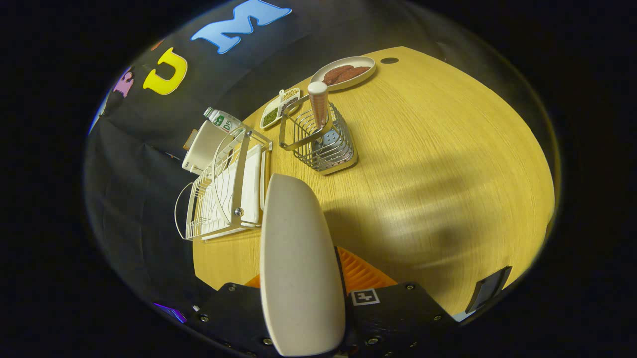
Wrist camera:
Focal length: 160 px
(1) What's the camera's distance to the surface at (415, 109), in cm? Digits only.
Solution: 21.1
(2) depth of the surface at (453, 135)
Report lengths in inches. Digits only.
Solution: 6.5
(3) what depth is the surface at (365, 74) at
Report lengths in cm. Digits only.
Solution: 27.8
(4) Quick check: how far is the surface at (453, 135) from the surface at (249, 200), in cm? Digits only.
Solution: 39.9
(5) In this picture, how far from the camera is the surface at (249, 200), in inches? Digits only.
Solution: 13.0
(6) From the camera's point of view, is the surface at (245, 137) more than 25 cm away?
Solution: yes
